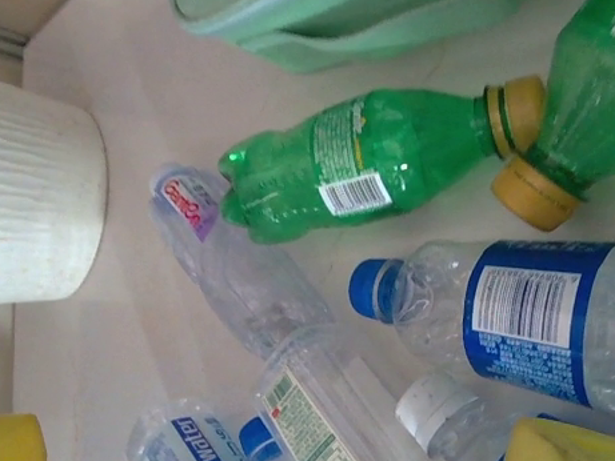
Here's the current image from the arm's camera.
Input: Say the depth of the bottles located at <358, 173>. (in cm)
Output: Looks like 23.4 cm.
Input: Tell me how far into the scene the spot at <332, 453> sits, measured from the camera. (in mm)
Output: Approximately 224 mm.
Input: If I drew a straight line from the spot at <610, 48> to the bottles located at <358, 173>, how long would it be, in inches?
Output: Around 4.0 in.
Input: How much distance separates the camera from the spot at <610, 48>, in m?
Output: About 0.170 m from the camera.
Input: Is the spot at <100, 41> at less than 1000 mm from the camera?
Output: Yes
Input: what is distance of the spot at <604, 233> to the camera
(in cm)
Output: It's roughly 21.9 cm from the lens.
